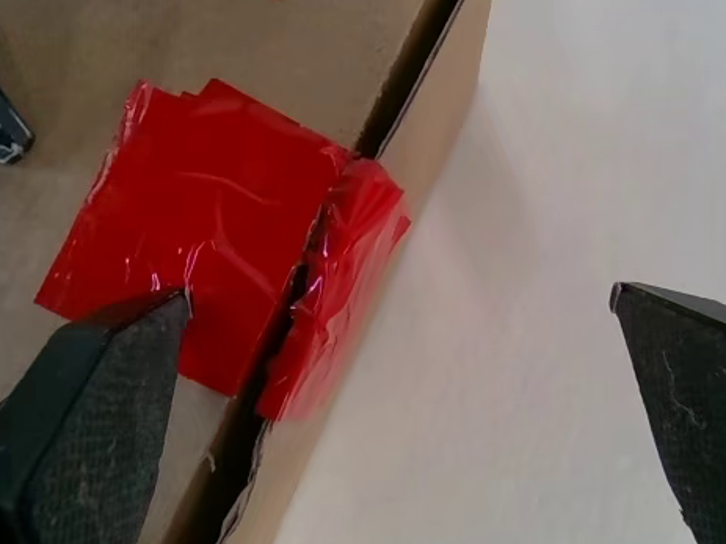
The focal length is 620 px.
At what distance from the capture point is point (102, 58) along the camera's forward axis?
0.120 metres

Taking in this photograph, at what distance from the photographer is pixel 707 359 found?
0.075 m

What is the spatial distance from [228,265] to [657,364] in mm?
67

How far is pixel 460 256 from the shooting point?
16.4cm

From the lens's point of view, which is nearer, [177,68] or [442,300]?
[177,68]

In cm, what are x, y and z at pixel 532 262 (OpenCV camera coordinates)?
(4.4, -0.3, 16.0)

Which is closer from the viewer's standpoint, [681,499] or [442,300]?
[681,499]

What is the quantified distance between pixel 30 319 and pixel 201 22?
0.206ft

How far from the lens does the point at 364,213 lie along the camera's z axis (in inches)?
4.12

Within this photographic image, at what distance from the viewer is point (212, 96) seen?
0.107 metres

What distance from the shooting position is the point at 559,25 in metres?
0.170

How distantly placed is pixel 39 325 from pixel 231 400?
3.8 centimetres

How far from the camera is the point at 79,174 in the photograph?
115 millimetres

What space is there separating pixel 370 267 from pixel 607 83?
0.093 m

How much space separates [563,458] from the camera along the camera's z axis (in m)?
0.147

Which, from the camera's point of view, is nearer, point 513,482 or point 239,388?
point 239,388

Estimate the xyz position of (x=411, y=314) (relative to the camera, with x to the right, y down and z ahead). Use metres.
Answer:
(0.013, 0.011, 0.163)

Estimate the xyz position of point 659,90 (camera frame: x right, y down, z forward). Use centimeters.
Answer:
(7.9, -4.8, 16.1)

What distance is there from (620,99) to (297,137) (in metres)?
0.102

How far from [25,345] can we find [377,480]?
0.087 m

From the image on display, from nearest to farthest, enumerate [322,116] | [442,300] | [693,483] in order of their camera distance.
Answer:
1. [693,483]
2. [322,116]
3. [442,300]

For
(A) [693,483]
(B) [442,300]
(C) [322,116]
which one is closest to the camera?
(A) [693,483]

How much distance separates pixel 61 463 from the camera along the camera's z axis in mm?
62
